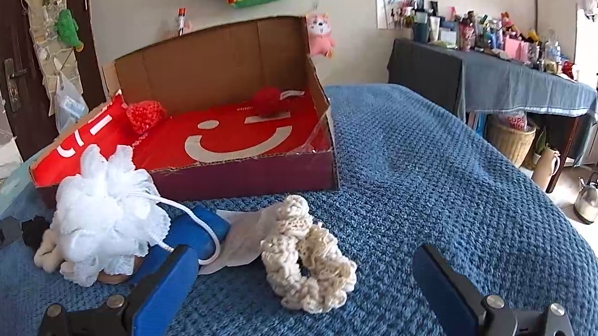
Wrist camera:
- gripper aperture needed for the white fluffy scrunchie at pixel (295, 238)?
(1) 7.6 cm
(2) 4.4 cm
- 2
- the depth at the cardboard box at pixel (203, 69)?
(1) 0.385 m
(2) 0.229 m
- 1
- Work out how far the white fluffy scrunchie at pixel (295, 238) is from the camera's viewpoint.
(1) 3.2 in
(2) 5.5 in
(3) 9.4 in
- 2
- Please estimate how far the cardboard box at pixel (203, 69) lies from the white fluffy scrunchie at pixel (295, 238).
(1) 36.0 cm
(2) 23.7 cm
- 1
